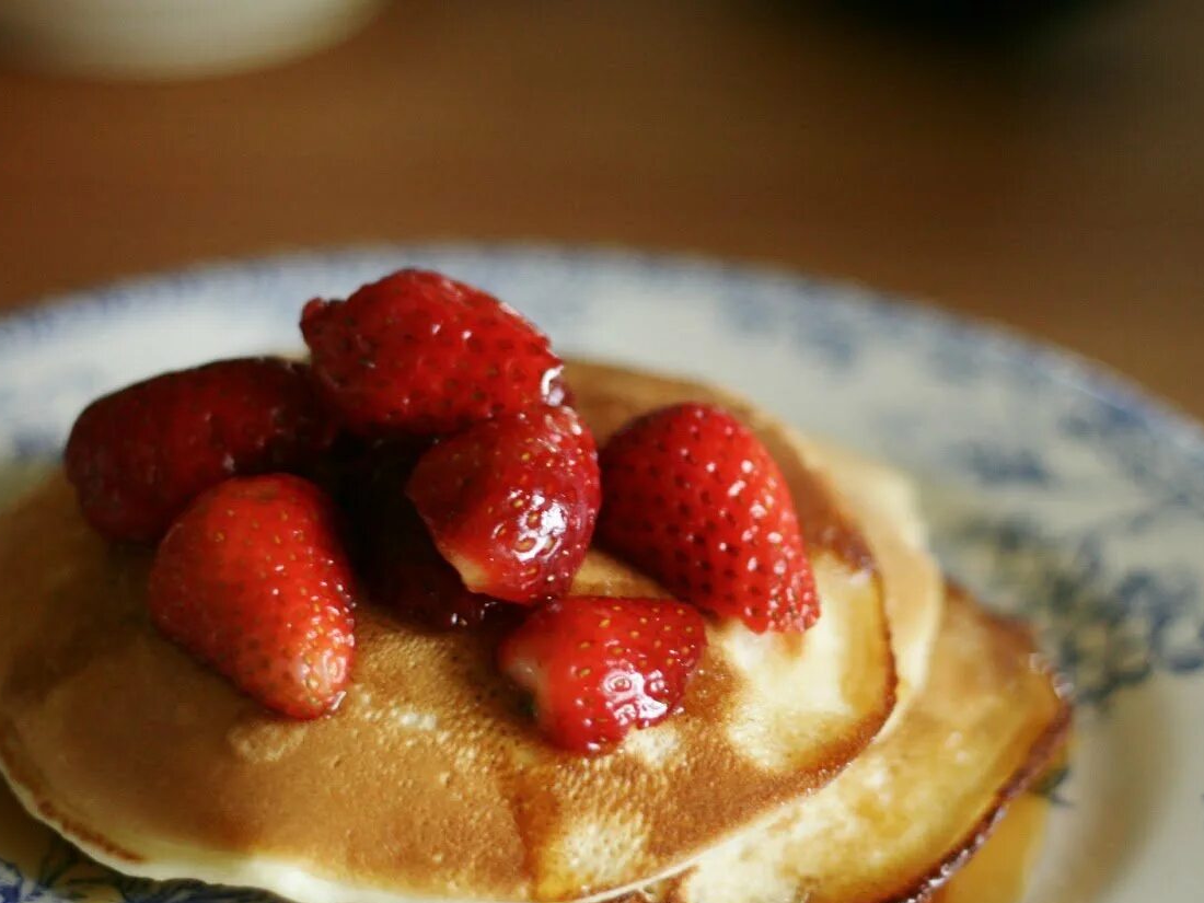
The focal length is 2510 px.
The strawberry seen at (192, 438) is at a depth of 301 millimetres.
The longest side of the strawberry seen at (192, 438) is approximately 31 millimetres.
